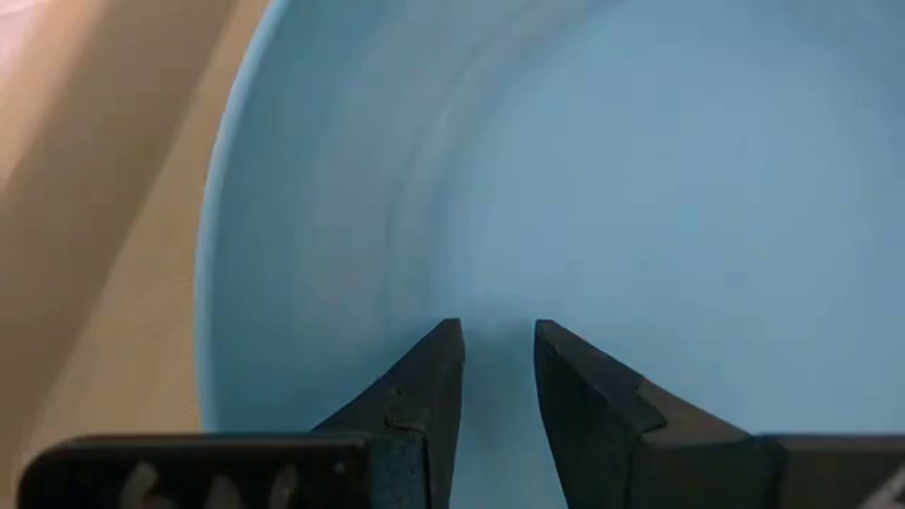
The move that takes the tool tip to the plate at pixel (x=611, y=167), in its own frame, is 29 mm to the right, 37 mm up and 22 mm forward.
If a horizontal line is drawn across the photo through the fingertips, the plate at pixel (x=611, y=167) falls above it.
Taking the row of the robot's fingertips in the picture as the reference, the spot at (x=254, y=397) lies below it.
